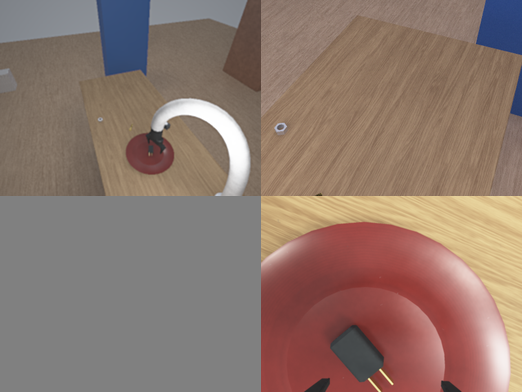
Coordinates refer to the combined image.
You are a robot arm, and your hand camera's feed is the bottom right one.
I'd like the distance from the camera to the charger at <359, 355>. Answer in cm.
Somewhere near 14.3 cm.
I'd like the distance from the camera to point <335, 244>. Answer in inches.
It's roughly 5.7 in from the lens.
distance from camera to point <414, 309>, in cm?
It's about 15.6 cm away.
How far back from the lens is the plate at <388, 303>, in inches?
Somewhere near 6.1 in.
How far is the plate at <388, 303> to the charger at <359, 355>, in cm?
Roughly 5.0 cm.
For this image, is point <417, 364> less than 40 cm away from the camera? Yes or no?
Yes.
